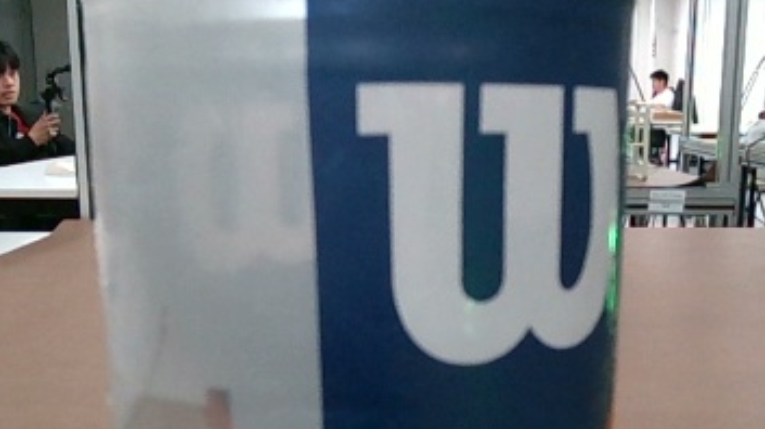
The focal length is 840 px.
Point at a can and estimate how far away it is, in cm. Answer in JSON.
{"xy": [365, 330], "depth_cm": 8.9}
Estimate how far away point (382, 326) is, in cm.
8.9
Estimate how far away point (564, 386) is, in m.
0.10
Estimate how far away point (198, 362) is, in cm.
9.3
